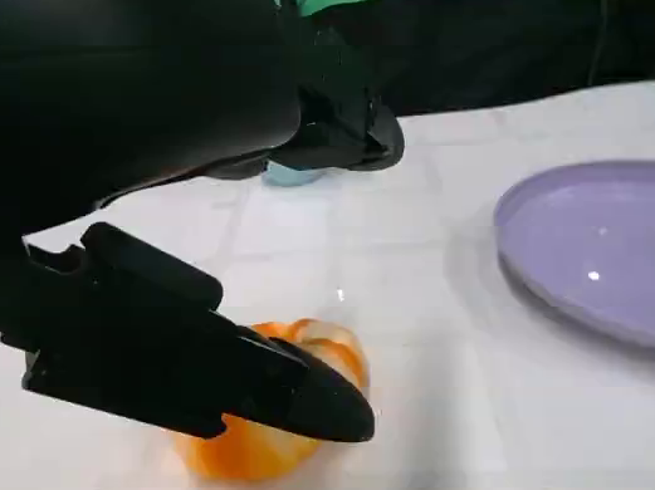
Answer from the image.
**need distance the point at (602, 233) to the point at (159, 220)
(in cm) Tell me briefly.**
roughly 36.3 cm

**depth from camera for the point at (405, 348)
(in cm) Tell me briefly.**
Depth: 29.4 cm.

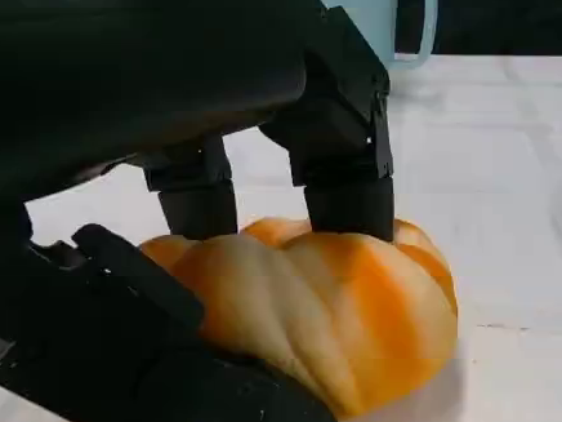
**need distance the bread at (333, 300) to the point at (476, 142)
(in cm) Tell me briefly.**
roughly 22.9 cm

**depth from camera for the bread at (333, 300)
(in cm) Tell me briefly.**
Depth: 12.0 cm.

